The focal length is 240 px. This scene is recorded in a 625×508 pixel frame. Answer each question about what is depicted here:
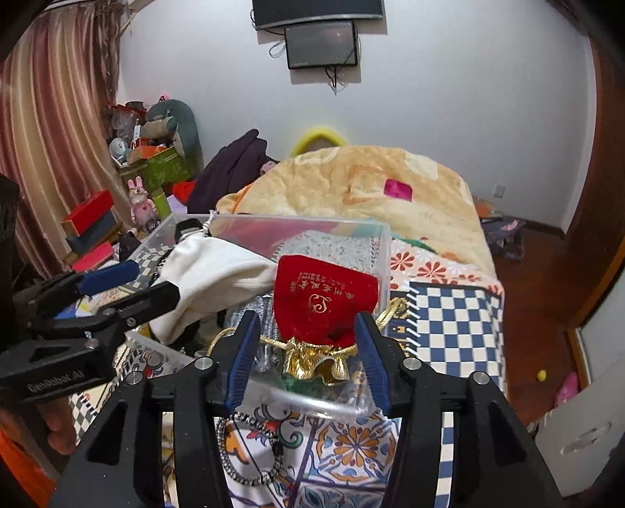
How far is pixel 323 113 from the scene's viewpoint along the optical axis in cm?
127.0

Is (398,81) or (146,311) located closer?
(146,311)

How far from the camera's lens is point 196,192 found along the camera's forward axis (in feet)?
2.692

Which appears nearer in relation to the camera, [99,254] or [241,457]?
[241,457]

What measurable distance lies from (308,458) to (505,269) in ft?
4.834

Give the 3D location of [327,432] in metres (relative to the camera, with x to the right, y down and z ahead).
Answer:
(0.016, 0.130, 0.147)

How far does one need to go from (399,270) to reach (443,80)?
4.490ft

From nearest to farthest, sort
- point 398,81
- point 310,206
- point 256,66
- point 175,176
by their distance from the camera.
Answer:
point 310,206 < point 398,81 < point 256,66 < point 175,176

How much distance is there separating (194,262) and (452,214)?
2.084 ft

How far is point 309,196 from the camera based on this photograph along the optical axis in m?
0.685

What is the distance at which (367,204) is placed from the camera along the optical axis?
1.870 ft

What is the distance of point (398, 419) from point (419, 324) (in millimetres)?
93

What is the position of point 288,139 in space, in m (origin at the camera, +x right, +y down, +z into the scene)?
(-0.110, -0.777, 1.431)

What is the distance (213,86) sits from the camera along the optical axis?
1240mm

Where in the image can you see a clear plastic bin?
[385, 250]

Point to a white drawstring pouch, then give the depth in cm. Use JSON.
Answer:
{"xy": [211, 278], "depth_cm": 16.4}

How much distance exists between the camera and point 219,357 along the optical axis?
80mm

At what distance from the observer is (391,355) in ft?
0.264

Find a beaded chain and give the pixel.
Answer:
(242, 449)

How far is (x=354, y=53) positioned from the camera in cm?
92.1
